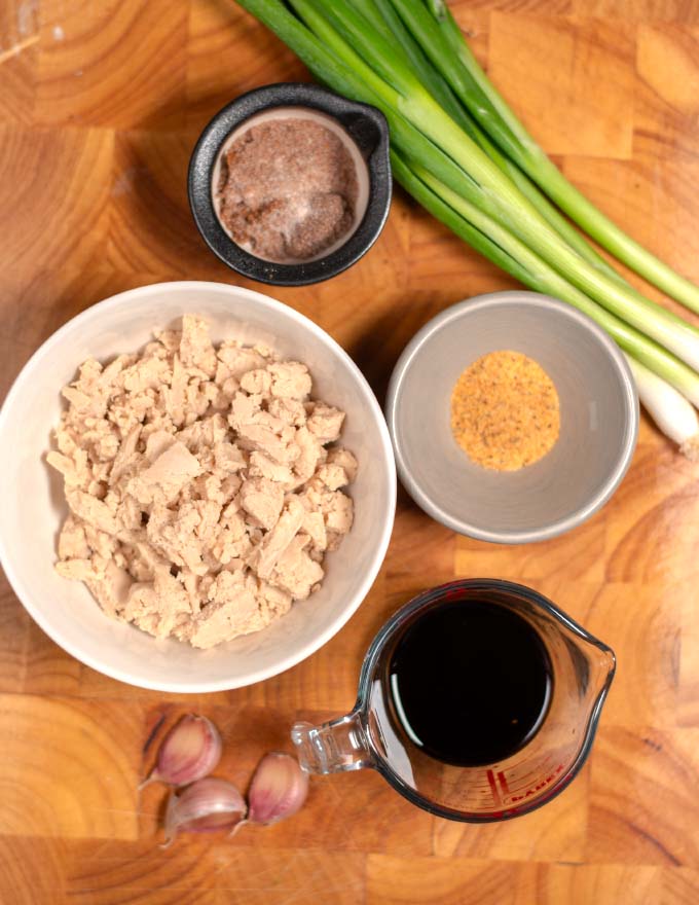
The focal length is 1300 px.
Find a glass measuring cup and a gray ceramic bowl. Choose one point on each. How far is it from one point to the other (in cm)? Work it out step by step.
Glass measuring cup: at (485, 780), depth ~ 51.3 cm
Gray ceramic bowl: at (580, 426), depth ~ 54.6 cm
Difference in the image plane ~ 14.7 cm
Depth difference = 54.6 - 51.3 = 3.3 cm
Straight-line distance = sqrt(difference in the image plane**2 + depth difference**2) = sqrt(14.7**2 + 3.3**2) = 15.1 cm
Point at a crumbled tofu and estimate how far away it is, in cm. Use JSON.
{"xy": [200, 484], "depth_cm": 47.8}
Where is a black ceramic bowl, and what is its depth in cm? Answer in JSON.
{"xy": [368, 154], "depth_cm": 51.0}
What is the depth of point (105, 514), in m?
0.484
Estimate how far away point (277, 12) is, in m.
0.507
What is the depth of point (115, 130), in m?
0.550
